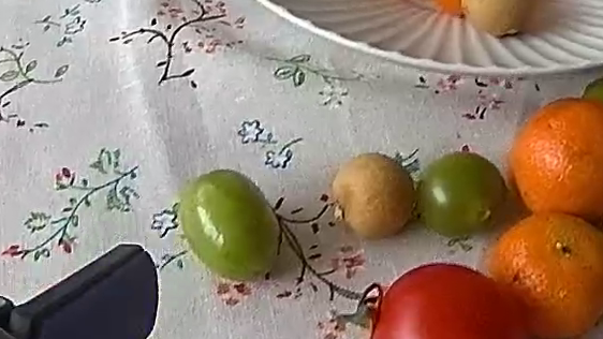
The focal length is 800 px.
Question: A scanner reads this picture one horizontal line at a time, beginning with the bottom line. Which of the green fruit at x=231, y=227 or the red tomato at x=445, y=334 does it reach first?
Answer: the red tomato

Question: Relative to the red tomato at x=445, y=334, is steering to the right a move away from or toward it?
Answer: toward

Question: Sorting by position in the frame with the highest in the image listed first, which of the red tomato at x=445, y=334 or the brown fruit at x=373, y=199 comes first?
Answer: the brown fruit

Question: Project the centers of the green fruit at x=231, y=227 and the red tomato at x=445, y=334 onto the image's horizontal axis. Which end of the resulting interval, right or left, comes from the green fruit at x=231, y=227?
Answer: left

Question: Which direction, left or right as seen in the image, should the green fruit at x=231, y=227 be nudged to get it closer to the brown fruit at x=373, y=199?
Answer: right

